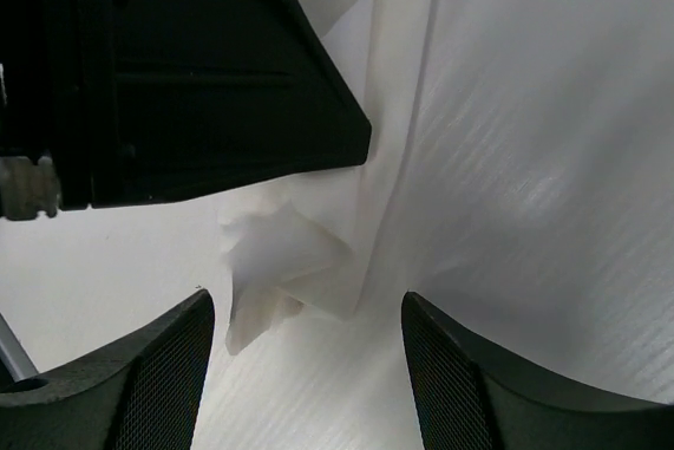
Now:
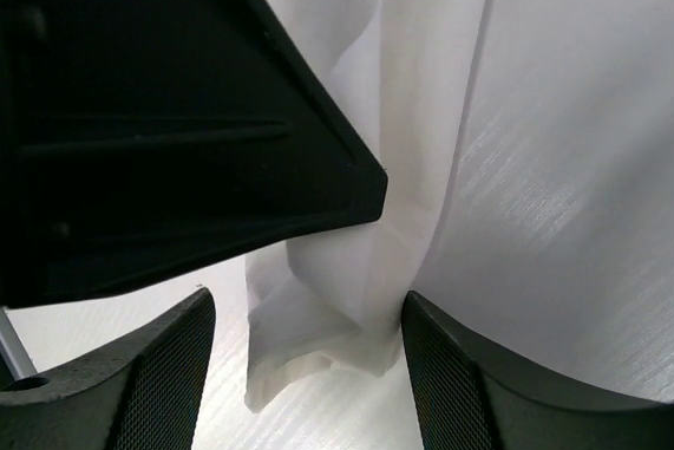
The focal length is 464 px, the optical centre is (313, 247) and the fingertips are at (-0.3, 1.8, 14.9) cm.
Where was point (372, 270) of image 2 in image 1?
[357, 211]
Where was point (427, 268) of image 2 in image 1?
[391, 216]
